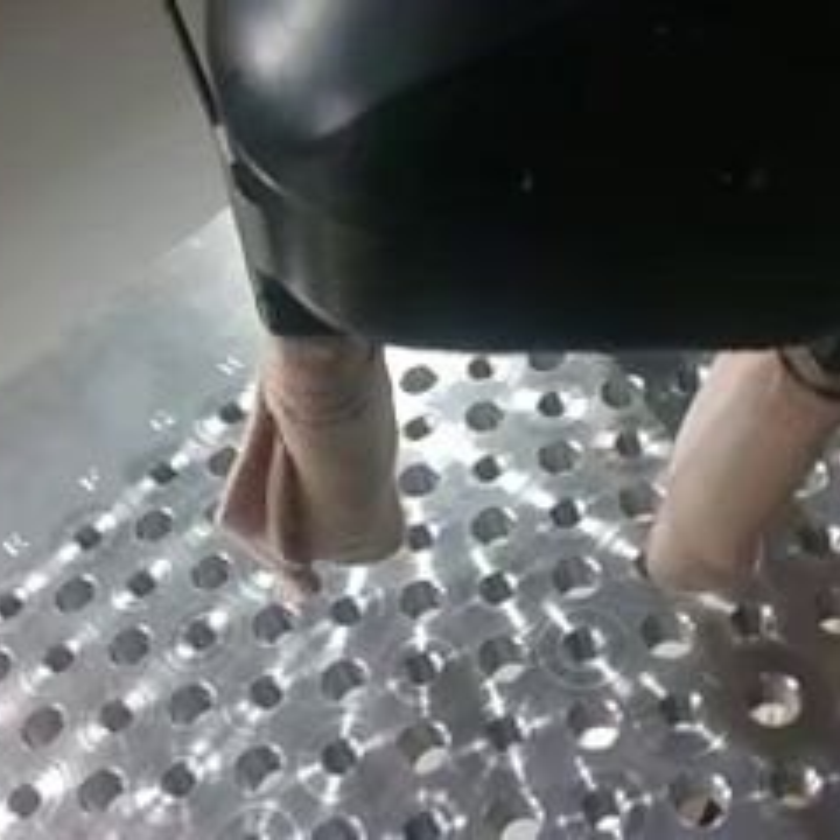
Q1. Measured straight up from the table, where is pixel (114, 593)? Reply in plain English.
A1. It's 0.0 cm up.

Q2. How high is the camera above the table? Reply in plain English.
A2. It's 16.0 cm up.

